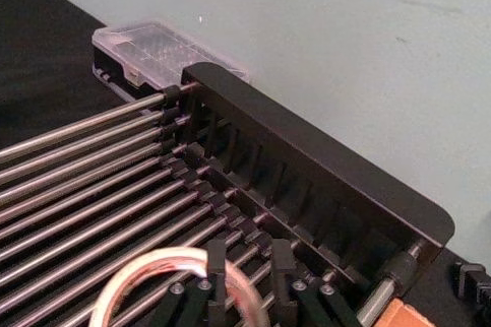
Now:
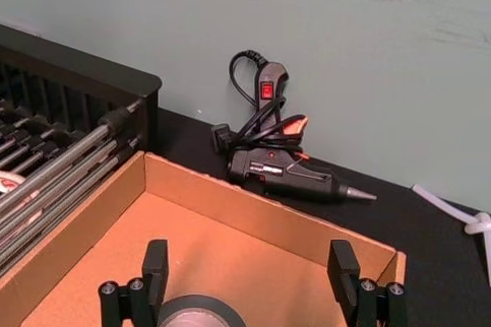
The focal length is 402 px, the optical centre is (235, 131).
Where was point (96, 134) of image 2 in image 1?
[383, 295]
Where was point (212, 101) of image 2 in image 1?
[457, 220]
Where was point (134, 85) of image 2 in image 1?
[419, 220]
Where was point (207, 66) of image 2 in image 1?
[470, 182]
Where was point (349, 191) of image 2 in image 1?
out of view
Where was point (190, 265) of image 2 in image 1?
out of view
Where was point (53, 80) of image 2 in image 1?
[297, 170]
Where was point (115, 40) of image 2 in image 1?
[346, 112]
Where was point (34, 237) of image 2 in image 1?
out of view
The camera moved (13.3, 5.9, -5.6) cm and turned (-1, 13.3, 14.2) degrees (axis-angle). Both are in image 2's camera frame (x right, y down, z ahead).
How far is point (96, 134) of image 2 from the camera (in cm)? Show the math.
In image 1: (383, 295)
Lens distortion: small
Corrected for the turn = (383, 295) rotated by (1, -13.3, -14.2) degrees = (316, 249)
Disparity in x = 316 − 96 = 220 px
Pixels from centre = 316 − 235 = 81 px
Depth = (focal length × move right − pixels from centre × move ahead) / disparity = (402 × 13.3 − 81 × (-5.6)) / 220 = (5346.6 − (-453.6)) / 220 = 5800.2 / 220 = 26.4 cm
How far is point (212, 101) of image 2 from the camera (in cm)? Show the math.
In image 1: (457, 220)
Lens distortion: small
Corrected for the turn = (457, 220) rotated by (1, -13.3, -14.2) degrees = (360, 164)
Disparity in x = 360 − 212 = 148 px
Pixels from centre = 360 − 235 = 125 px
Depth = (focal length × move right − pixels from centre × move ahead) / disparity = (402 × 13.3 − 125 × (-5.6)) / 148 = (5346.6 − (-700)) / 148 = 6046.6 / 148 = 40.9 cm
